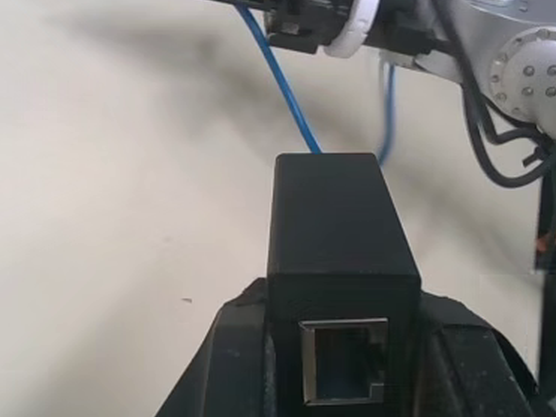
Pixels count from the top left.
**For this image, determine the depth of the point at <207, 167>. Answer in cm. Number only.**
29.4

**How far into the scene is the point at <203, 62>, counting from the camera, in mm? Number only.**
360

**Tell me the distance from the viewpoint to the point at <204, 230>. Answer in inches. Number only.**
10.3

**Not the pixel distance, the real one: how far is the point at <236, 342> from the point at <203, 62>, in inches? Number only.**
12.1

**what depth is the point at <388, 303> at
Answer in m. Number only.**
0.077

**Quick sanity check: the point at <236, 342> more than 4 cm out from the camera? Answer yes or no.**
Yes

